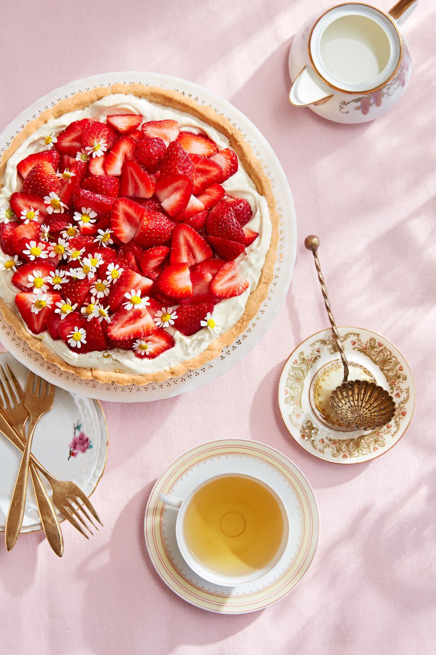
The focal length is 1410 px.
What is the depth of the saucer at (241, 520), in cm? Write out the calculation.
Endpoints: (143, 526), (319, 526)
Actual size: about 14.8 cm
Size in pixels = 319 - 143 = 176 px
Distance = focal length * actual size / size in pixels = 1410 * 14.8 / 176 = 118.6 cm
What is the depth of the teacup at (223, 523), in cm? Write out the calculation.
Endpoints: (177, 544), (285, 513)
Actual size: about 9.4 cm
Size in pixels = sqrt((285 - 177)^2 + (544 - 513)^2) = 112 px
Distance = focal length * actual size / size in pixels = 1410 * 9.4 / 112 = 118.3 cm
